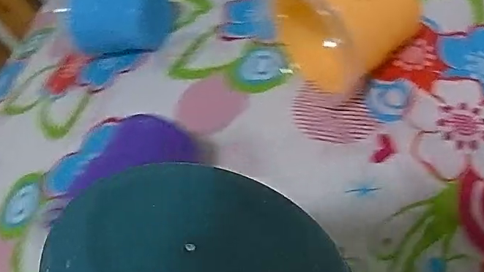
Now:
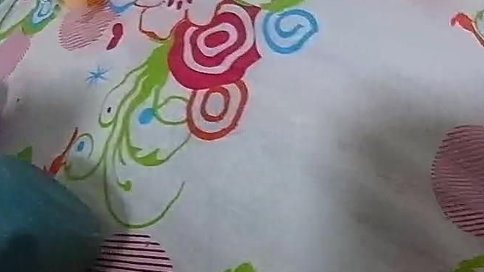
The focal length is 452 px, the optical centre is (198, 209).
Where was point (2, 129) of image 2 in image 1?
hidden
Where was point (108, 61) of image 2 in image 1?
[375, 177]
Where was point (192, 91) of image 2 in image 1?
out of view
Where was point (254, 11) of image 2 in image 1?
out of view
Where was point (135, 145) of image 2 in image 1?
out of view
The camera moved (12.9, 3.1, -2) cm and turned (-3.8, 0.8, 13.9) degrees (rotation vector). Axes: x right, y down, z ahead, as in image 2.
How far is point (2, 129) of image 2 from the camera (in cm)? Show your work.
Match in image 1: hidden, so can't triangulate
Depth ≈ 27.2 cm
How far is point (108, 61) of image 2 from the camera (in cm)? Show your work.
Match in image 1: (375, 177)
Lens distortion: too large to triangulate
Depth ≈ 23.7 cm
